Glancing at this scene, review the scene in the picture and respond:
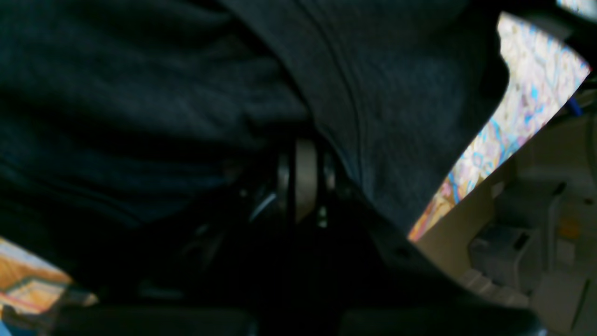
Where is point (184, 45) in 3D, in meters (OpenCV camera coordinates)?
(-0.042, -0.045, 0.090)

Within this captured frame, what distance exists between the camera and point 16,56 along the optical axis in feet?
0.230

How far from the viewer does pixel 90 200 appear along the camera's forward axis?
0.085 meters

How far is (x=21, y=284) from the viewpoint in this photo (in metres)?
0.080

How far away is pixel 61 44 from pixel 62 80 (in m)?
0.010

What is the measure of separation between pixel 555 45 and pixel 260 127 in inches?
12.31

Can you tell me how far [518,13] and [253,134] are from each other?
222 millimetres

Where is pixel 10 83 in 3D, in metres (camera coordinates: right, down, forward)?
(-0.083, -0.025, 0.070)

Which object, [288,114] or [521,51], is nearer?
[288,114]

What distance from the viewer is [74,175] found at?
82mm

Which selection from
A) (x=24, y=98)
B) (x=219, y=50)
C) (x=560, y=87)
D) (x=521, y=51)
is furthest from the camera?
(x=560, y=87)

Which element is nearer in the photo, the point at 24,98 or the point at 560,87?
the point at 24,98

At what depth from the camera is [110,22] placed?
81mm

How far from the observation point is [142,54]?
85 mm

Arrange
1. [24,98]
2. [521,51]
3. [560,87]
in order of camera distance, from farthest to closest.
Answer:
[560,87], [521,51], [24,98]

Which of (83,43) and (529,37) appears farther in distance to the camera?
(529,37)

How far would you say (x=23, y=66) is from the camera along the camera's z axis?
0.071m

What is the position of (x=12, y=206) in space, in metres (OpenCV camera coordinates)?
(-0.089, 0.011, 0.076)

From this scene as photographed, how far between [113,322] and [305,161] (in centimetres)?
7.5

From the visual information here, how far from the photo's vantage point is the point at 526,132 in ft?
0.784

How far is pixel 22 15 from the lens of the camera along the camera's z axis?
0.237ft

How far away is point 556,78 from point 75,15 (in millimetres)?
373

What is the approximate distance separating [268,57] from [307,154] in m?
0.044
